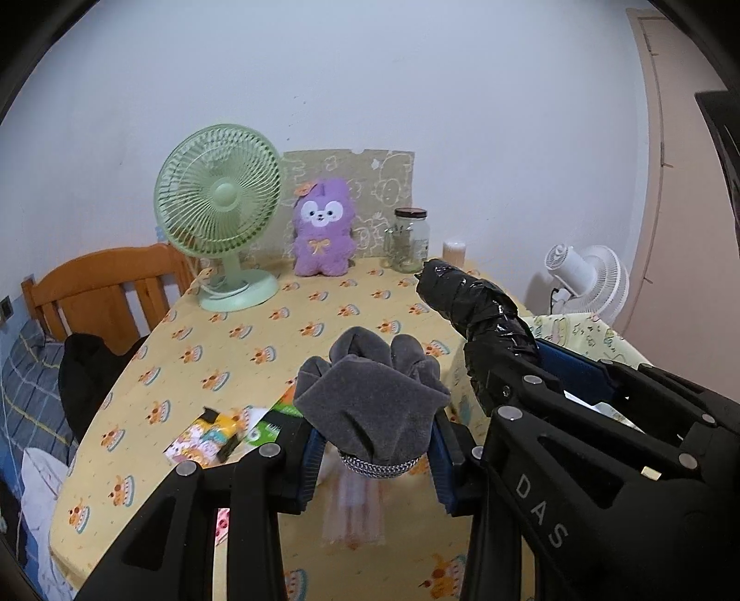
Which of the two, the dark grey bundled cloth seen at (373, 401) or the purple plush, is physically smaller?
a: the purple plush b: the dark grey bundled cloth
b: the dark grey bundled cloth

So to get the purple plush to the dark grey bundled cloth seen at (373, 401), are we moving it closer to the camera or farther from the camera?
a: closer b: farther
a: closer

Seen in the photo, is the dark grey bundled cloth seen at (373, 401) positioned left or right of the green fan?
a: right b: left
a: right

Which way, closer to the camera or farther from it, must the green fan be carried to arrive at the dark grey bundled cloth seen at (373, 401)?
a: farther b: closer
b: closer

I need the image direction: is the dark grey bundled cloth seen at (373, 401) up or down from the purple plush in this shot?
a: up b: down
b: down

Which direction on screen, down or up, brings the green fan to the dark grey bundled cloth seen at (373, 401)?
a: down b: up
a: down

